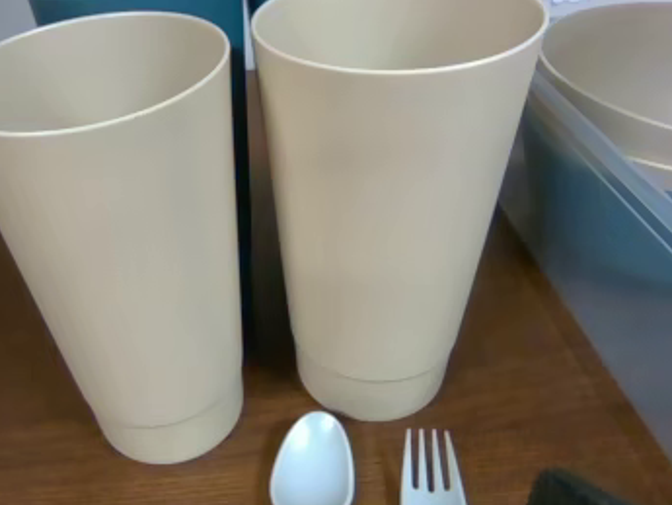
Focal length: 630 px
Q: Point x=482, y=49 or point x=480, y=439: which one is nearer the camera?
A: The nearer one is point x=482, y=49.
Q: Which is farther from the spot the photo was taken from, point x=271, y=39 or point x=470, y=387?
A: Point x=470, y=387 is further away.
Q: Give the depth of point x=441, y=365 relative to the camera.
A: It's roughly 11.1 in from the lens.
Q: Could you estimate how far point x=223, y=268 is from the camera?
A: Point x=223, y=268 sits about 8.6 in away.
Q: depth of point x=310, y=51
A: It's 9.5 in away.
